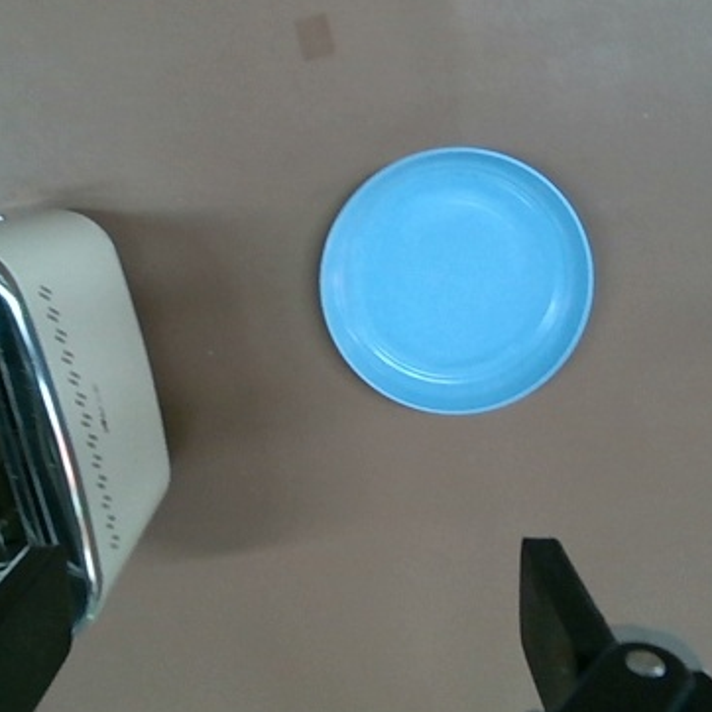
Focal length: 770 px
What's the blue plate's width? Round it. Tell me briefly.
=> Approximately 8 inches.
